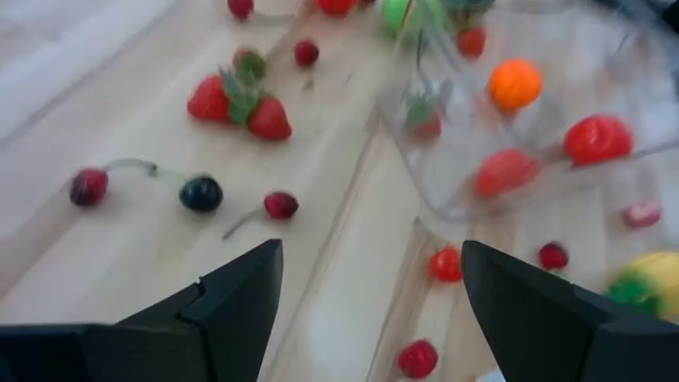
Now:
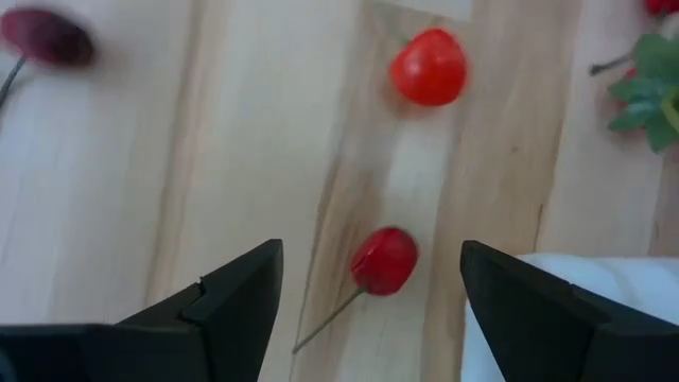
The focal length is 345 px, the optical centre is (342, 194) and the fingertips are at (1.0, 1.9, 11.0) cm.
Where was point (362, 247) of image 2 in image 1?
[403, 353]
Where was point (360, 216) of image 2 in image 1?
[402, 338]
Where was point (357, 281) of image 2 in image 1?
[401, 371]
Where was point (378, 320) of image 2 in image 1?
out of view
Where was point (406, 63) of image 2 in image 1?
[437, 260]
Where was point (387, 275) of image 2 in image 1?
[417, 370]
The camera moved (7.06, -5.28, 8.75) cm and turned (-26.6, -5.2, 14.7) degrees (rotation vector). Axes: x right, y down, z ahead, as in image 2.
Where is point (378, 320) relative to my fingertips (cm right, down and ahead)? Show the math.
Match in image 1: out of view, so can't triangulate
Depth by eye: about 12.9 cm
Right of the camera = (x - centre x) * depth / focal length = (378 - 342) * 12.9 / 345 = 1.3 cm
Down from the camera = (y - centre y) * depth / focal length = (320 - 194) * 12.9 / 345 = 4.7 cm
From the fingertips = (right, down, depth) - fingertips = (1.3, 4.7, 12.9) - (1.0, 1.9, 11.0) = (0.3, 2.8, 1.9) cm
Is that point where the fingertips would close? no
